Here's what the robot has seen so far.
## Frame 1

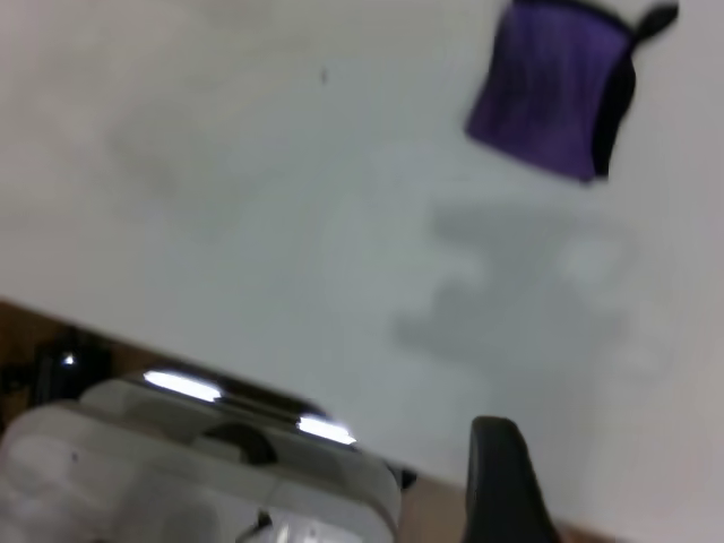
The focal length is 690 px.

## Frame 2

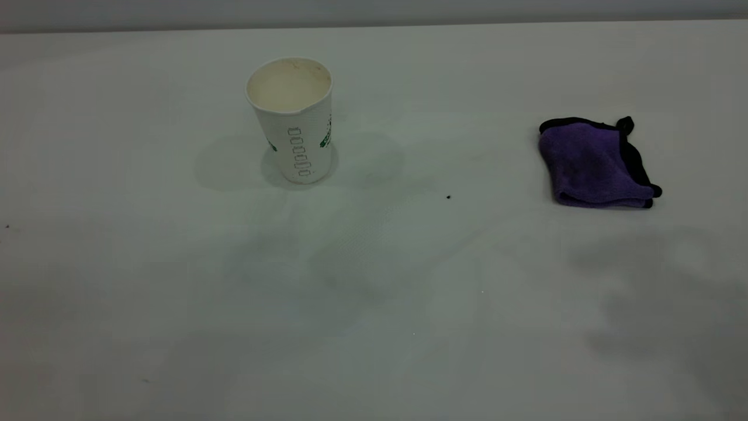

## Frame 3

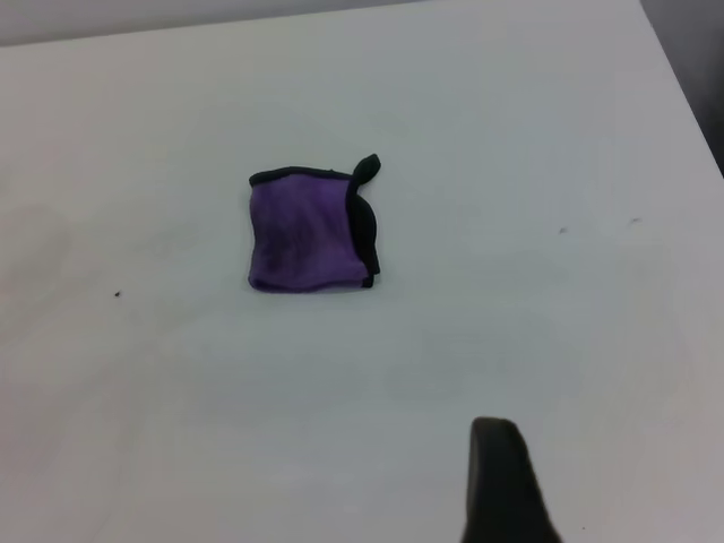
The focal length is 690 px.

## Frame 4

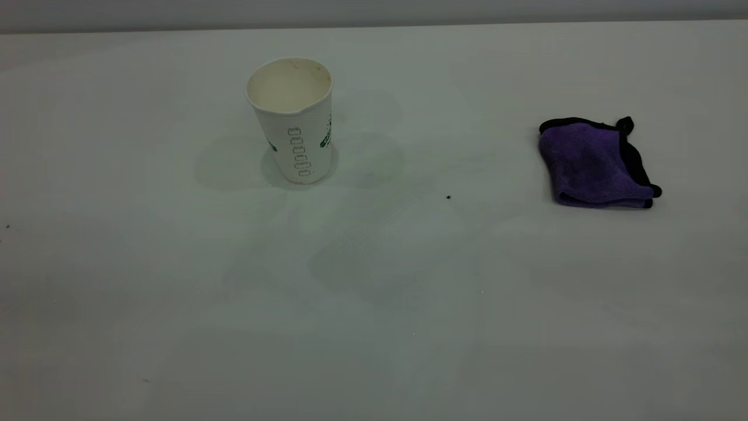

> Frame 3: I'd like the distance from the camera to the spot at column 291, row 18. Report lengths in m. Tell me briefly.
0.750 m or so.
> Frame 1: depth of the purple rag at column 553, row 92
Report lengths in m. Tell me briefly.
About 0.481 m from the camera.
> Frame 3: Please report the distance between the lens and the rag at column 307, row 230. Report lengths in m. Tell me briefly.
Roughly 0.582 m from the viewpoint.
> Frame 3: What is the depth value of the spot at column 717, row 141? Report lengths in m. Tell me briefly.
Approximately 1.022 m.
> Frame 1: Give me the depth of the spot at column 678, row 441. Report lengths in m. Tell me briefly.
0.498 m from the camera.
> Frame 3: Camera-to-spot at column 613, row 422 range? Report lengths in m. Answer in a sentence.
I'd estimate 0.490 m.
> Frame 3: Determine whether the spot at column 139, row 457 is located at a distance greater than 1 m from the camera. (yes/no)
no
